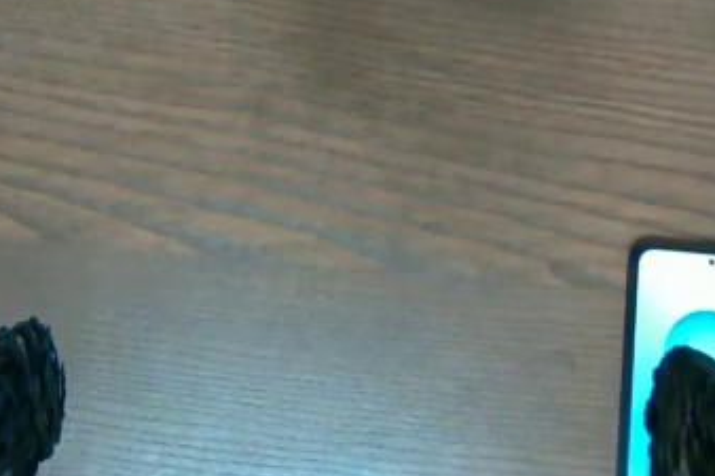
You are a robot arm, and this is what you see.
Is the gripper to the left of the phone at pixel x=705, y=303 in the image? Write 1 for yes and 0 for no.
1

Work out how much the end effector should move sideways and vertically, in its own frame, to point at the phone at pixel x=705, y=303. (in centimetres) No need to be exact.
Right 17 cm; down 14 cm.

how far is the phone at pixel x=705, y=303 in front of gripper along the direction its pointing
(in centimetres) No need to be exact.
Approx. 19 cm.

